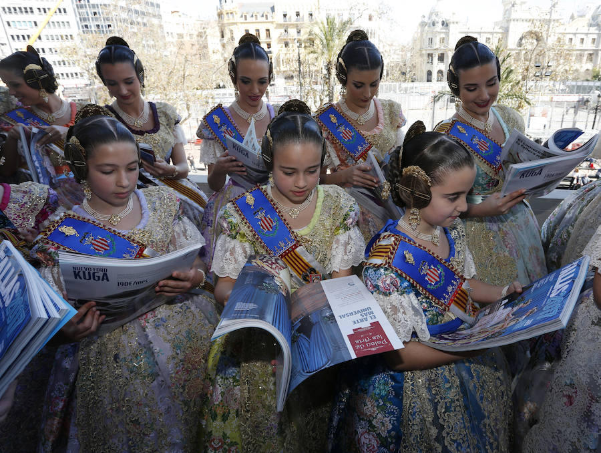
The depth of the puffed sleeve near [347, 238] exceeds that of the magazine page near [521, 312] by thirty-five centimetres.
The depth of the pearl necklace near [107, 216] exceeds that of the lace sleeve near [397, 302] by nineteen centimetres.
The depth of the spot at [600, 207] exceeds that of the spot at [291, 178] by twenty-nine centimetres.
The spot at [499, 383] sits one hundred twelve centimetres from the camera.
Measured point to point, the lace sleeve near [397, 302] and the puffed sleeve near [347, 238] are twenty-six centimetres apart.
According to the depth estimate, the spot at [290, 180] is one hundred twelve centimetres from the camera.
